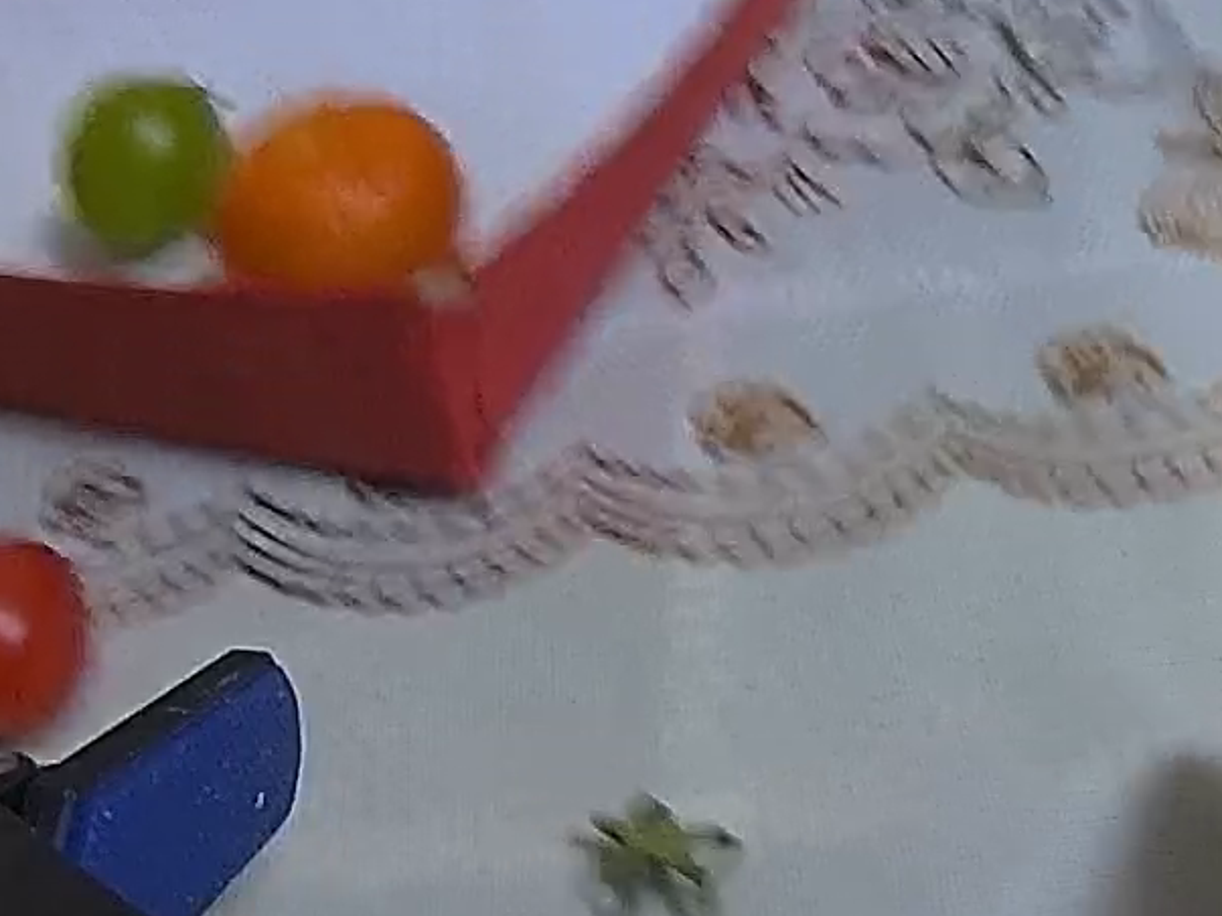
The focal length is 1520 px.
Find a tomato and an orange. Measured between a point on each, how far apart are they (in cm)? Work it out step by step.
Tomato: pixel (1, 639), depth ≈ 17.2 cm
Orange: pixel (351, 191), depth ≈ 23.1 cm
Difference across the image ≈ 6.8 cm
Depth difference = 23.1 − 17.2 = 5.9 cm
Distance = √(difference across the image² + depth difference²) = √(6.8² + 5.9²) = 9.0 cm
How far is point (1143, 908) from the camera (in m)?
0.148
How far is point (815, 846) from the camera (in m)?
0.159
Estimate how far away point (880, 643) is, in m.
0.185
